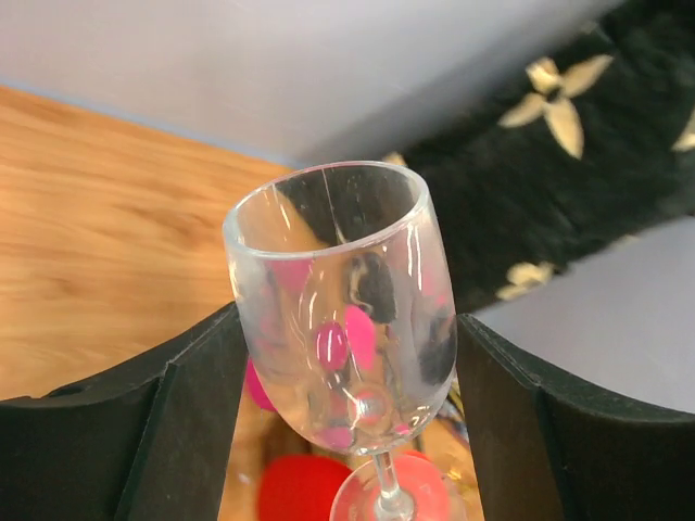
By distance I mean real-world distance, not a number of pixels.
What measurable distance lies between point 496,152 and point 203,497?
560 millimetres

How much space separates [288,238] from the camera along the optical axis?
0.156 meters

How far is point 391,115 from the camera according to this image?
2.275 feet

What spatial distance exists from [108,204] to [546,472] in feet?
1.871

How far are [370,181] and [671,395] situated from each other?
0.890 m

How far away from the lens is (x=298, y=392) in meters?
0.125

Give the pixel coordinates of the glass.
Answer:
(338, 282)

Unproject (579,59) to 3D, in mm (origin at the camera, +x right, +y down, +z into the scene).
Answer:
(286, -261, 532)

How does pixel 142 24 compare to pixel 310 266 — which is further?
pixel 142 24

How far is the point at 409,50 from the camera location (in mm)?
568

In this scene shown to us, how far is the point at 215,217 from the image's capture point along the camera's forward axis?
61.8 centimetres

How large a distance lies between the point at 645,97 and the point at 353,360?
0.553 meters

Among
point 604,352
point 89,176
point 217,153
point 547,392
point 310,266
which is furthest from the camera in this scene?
point 604,352

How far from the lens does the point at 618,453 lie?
0.182ft

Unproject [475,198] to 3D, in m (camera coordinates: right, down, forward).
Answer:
(0.167, -0.091, 0.584)

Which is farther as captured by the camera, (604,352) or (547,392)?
(604,352)

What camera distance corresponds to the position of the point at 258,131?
26.19 inches

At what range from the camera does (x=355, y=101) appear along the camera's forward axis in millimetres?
644
